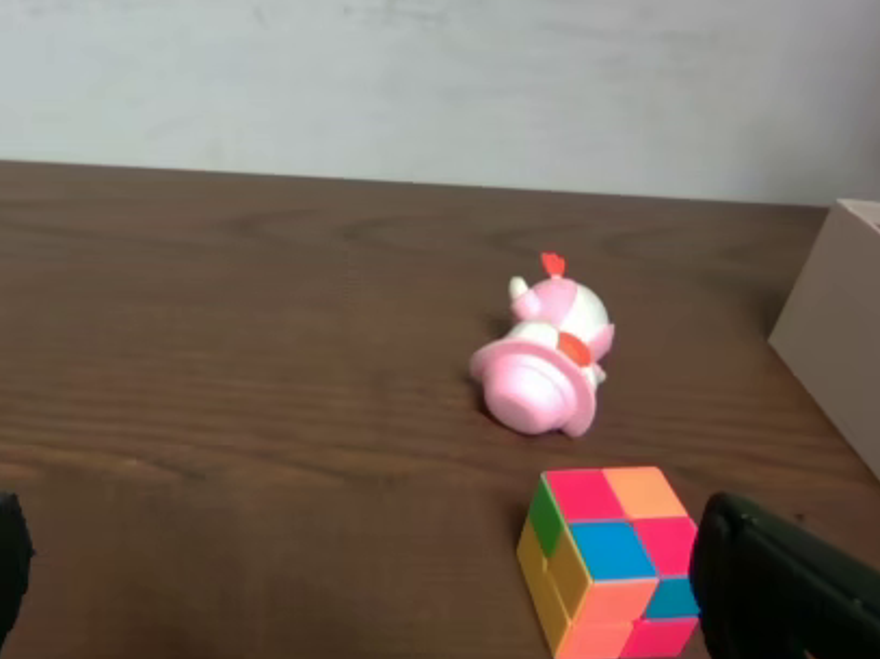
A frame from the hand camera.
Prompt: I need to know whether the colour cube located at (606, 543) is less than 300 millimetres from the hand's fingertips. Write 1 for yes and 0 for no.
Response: 1

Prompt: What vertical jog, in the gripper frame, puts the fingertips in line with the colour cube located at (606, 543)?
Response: down 117 millimetres

